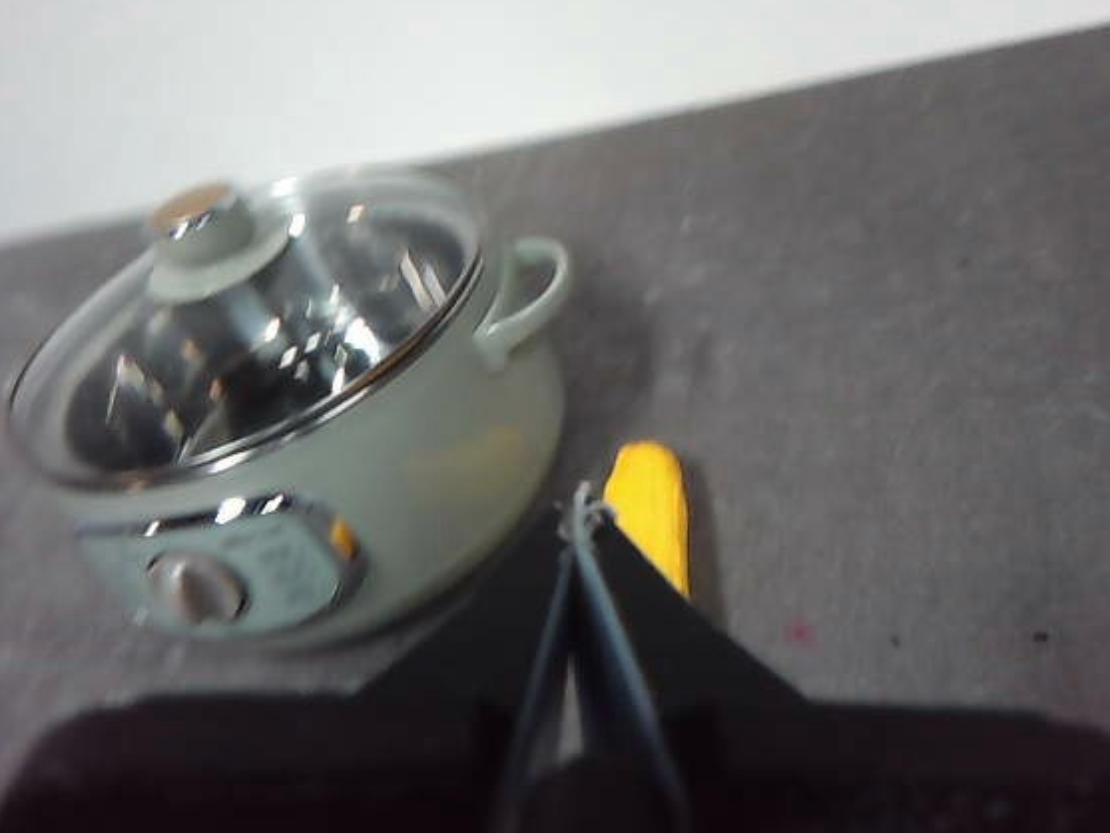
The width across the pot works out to 263mm.
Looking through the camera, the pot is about 348mm away.
